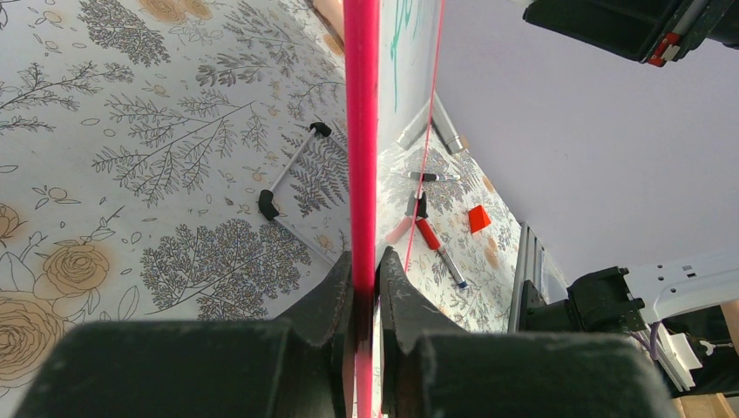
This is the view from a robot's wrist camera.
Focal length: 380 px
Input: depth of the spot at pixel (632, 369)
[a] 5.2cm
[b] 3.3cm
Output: b
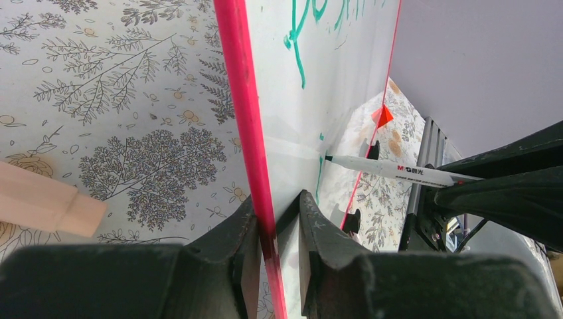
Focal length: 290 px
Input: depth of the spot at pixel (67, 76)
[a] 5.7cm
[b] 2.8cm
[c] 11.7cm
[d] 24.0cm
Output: d
